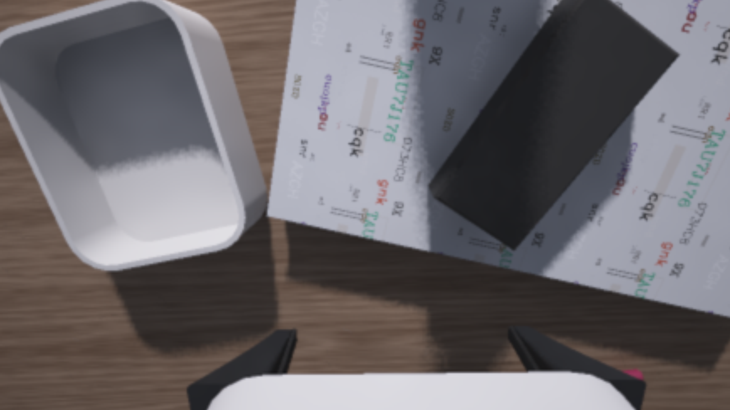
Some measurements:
The tray @ (132, 130) lies at a distance from the book @ (675, 167) of about 0.231 metres.
The photo places the tray @ (132, 130) at a depth of 0.190 metres.
The direct distance between the spot at (73, 111) and the block @ (550, 115) works out to 0.201 metres.
Depth-wise, of the book @ (675, 167) and the spot at (105, 115), the nearer is the book @ (675, 167).
The vector from the spot at (105, 115) to the spot at (91, 46) has a length of 0.029 metres.
